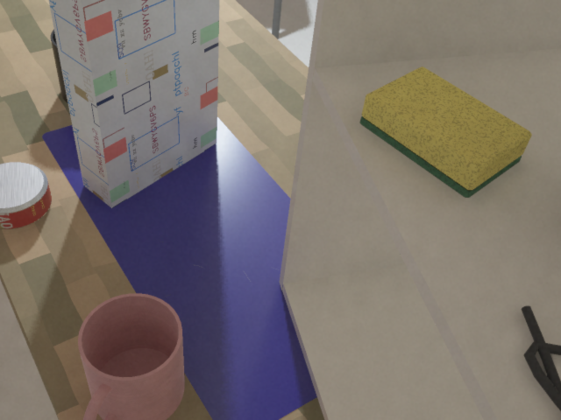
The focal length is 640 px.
Operator: From this vantage point, how far off is the can near (11, 195) (centimeters)?
Robot: 72.7 centimetres.
Operator: What's the z-distance of the sponge near (444, 130) from the camera (centimeters)?
Robot: 41.6 centimetres.
Operator: How far into the scene is the spot at pixel (395, 387), counting from the camera (centimeters)?
Robot: 62.4 centimetres.
Operator: If I'm looking through this camera, how far away is the spot at pixel (7, 288) (centimeters)?
Robot: 68.1 centimetres.
Operator: Next: the spot at pixel (423, 362) or the spot at pixel (295, 97), which is closer to the camera?
Robot: The spot at pixel (423, 362).
